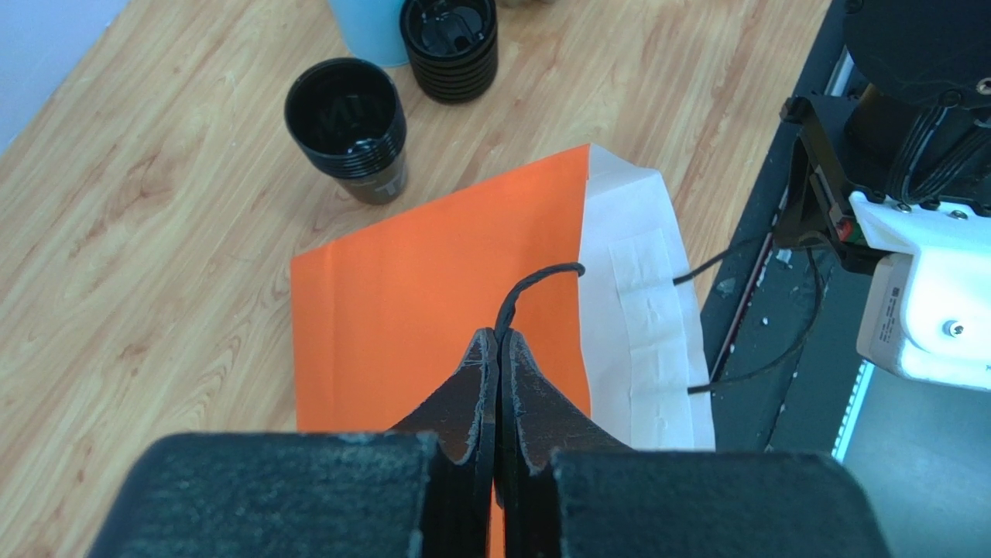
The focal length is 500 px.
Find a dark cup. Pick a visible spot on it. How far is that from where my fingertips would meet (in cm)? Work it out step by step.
Where the fingertips would meet: at (500, 348), depth ~ 14.9 cm
Dark cup: at (345, 118), depth ~ 45.7 cm
Ahead = object depth - fingertip depth = 45.7 - 14.9 = 30.8 cm
Right of the fingertips ~ -14.2 cm
Down from the fingertips ~ -16.9 cm
Total distance = sqrt(ahead**2 + right**2 + down**2) = sqrt(30.8**2 + (-14.2)**2 + (-16.9)**2) = 37.9 cm
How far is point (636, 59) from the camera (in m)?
0.55
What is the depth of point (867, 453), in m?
0.45
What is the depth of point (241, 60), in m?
0.54
